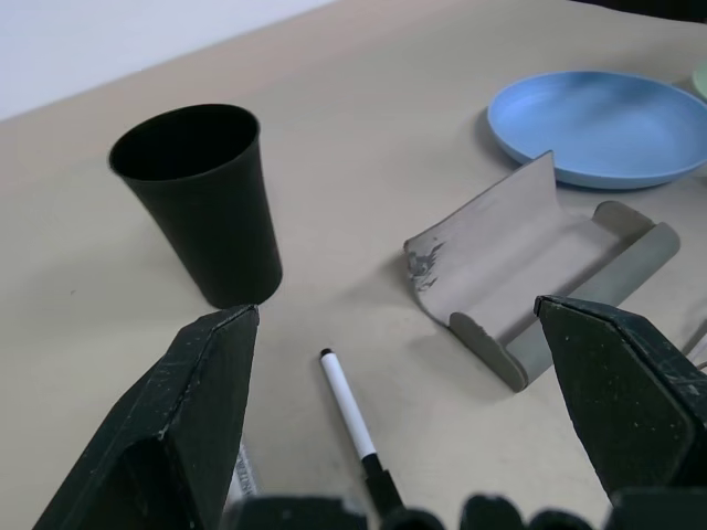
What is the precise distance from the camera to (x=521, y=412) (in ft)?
0.74

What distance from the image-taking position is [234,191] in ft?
0.72

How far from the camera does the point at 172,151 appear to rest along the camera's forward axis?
0.839 feet

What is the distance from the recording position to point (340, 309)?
27.4 centimetres

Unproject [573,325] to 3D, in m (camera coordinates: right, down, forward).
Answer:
(0.046, 0.012, 0.090)

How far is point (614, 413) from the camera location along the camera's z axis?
0.250 ft

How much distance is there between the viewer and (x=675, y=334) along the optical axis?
247mm

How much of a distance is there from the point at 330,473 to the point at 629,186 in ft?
0.94

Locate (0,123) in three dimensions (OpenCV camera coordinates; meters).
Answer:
(-0.391, -0.160, 0.476)

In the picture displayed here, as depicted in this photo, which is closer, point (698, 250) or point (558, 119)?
point (698, 250)

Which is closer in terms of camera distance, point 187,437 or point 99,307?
point 187,437

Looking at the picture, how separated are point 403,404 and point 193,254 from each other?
141mm

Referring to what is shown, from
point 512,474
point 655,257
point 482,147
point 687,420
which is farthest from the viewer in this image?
point 482,147

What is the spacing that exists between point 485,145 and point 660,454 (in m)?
0.35

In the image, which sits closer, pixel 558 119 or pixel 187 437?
pixel 187 437

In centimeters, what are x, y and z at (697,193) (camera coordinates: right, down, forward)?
(25.9, -5.5, 32.4)

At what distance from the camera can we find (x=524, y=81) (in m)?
0.43

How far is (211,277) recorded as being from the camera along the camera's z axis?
0.26 m

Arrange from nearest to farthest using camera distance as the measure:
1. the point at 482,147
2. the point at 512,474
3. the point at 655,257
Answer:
the point at 512,474
the point at 655,257
the point at 482,147

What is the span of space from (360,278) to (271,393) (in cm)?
9.4

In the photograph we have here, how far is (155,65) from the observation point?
1.849ft

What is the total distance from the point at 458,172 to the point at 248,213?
196 millimetres

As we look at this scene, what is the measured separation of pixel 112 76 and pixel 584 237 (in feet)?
1.93
